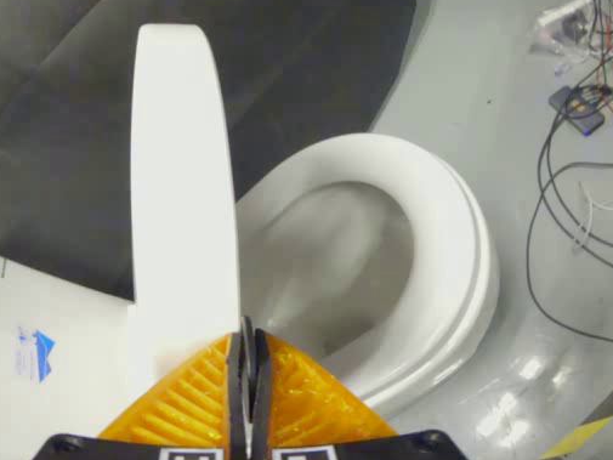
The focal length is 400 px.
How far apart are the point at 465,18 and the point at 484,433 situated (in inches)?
42.45

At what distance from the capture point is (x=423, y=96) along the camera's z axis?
866mm

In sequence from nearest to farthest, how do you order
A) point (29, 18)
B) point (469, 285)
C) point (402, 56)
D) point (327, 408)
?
point (327, 408) < point (469, 285) < point (29, 18) < point (402, 56)

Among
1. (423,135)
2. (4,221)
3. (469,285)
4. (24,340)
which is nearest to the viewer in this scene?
(469,285)

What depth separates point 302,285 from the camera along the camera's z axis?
49.0 cm

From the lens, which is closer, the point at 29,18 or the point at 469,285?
the point at 469,285

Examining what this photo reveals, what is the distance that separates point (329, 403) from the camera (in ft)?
0.333

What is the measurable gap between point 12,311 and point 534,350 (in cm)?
71.1

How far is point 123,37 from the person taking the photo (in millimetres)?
516

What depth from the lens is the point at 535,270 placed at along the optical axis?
1.878ft

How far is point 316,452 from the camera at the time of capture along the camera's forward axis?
0.074 metres

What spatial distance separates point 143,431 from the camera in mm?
83

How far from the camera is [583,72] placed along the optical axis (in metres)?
0.615

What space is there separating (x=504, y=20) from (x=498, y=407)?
38.28 inches

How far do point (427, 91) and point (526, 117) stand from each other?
0.267 meters

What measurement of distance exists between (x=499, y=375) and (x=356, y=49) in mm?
783

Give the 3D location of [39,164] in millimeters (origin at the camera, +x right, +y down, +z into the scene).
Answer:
(-446, -117, 552)

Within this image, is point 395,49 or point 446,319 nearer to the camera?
point 446,319

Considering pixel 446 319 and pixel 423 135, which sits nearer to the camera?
pixel 446 319

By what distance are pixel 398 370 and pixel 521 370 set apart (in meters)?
0.386

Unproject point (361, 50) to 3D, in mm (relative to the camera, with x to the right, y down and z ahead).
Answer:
(134, -452, 798)

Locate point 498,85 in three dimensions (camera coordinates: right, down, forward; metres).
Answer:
(0.432, -0.342, 0.746)

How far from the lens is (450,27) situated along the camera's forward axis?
89.5 centimetres
